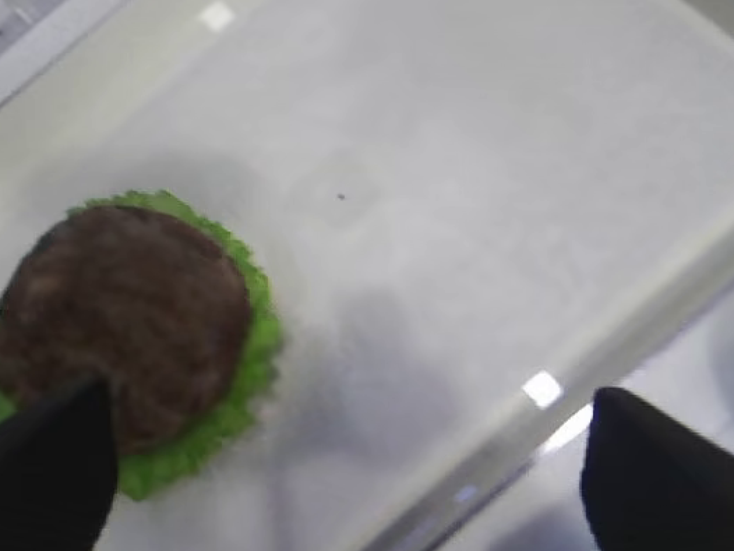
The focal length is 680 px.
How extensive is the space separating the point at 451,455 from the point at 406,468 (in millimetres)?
17

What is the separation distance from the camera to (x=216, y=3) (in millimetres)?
306

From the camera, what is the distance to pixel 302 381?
10.25 inches

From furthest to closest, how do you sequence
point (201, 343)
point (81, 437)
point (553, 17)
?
point (553, 17) → point (201, 343) → point (81, 437)

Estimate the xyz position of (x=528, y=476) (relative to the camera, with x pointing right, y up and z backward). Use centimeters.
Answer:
(5.7, -7.1, -24.2)

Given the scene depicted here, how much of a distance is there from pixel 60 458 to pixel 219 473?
167mm

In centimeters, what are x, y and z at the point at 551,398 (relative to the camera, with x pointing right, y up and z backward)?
(6.6, -4.4, -24.5)

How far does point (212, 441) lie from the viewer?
24.1 centimetres

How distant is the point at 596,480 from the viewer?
11.8cm

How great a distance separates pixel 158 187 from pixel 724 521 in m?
0.254

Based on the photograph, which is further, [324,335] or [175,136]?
[175,136]

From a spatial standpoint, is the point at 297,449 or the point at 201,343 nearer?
the point at 201,343

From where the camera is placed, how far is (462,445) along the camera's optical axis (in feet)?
0.807

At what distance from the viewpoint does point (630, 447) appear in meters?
0.107

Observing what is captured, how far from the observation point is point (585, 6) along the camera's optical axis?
10.90 inches

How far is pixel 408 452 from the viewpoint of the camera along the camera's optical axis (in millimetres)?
248

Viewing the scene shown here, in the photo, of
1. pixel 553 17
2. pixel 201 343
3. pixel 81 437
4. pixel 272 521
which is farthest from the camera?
pixel 553 17

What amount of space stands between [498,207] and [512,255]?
2.0 cm

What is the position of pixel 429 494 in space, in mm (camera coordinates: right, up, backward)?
(22, -78, -245)

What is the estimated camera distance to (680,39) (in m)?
0.267

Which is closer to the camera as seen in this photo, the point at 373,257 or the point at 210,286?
the point at 210,286

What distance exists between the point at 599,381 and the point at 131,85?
23.1 cm

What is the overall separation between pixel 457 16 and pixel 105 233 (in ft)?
0.545
